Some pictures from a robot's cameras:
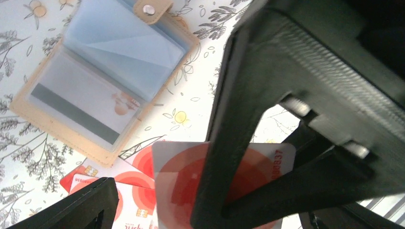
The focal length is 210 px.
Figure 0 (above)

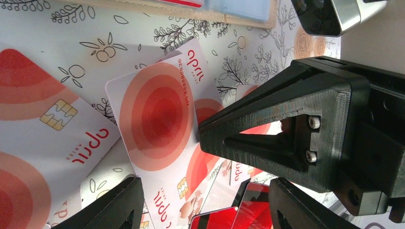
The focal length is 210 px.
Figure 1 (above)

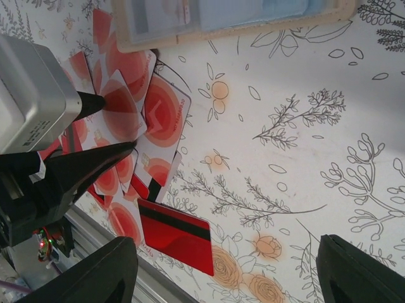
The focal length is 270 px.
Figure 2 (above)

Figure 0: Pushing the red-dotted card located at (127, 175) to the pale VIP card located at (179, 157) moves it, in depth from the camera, closer
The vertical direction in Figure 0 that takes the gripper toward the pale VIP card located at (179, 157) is up.
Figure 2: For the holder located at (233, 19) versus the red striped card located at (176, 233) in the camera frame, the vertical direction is up.
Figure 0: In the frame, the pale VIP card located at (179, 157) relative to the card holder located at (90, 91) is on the right.
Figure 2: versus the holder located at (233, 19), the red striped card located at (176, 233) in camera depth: farther
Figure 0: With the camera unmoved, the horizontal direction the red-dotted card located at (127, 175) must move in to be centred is right.
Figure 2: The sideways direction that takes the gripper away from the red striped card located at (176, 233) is right.
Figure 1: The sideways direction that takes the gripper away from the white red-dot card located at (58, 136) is right.
